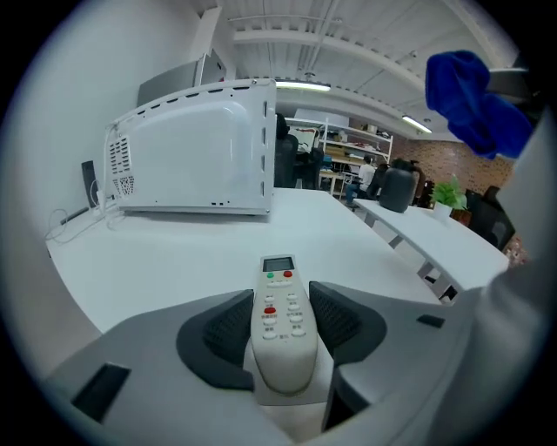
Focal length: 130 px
Input: At what distance from the camera does the spot at pixel (244,181) appear, in mm? Just the number.
Output: 221
Input: Where along the depth axis is the spot at pixel (220,124), counting from the camera, in mm? Just the number.
Output: 161
Input: Give me the depth of the spot at pixel (213,113). [mm] Just the number.
Output: 153
Input: camera to the spot at pixel (283,183) distance pls
[mm] Just the number.
Output: 859
Input: Is the spot at pixel (298,151) in excess of 2000 mm from the lens? True or false?
Output: false
Input: Is the spot at pixel (312,161) at less than 1000 mm from the camera? True or false?
Output: false
Input: Distance of the spot at pixel (317,238) from the lens, in mm? Just the number.
Output: 225
